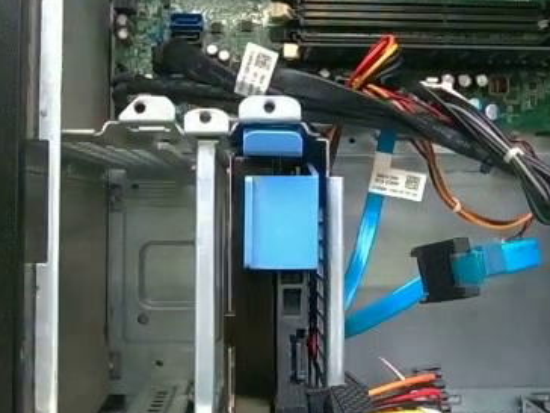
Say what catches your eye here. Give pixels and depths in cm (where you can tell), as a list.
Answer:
- disk [281,223]: 17.0 cm
- blue flat cable [454,268]

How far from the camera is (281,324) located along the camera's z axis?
17.5 centimetres

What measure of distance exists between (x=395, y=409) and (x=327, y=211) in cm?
6.3

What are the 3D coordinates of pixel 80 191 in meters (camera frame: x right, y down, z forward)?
(-0.086, -0.007, 0.267)

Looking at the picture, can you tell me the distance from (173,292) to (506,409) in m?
0.190

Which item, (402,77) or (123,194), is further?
(123,194)

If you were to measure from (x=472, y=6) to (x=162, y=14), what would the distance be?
162 millimetres

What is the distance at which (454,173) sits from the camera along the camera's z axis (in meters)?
0.328

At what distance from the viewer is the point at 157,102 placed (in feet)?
0.547

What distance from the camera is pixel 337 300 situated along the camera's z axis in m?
0.181

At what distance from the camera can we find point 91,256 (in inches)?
11.25

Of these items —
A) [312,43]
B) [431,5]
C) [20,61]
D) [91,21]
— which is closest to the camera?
[20,61]

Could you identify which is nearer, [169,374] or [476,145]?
[476,145]

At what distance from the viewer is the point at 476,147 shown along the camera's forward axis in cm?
26.0

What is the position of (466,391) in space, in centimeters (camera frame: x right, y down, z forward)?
(10.5, 10.1, 33.3)

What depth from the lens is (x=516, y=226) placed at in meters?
0.325

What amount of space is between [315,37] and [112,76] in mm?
104

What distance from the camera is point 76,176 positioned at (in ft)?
0.839
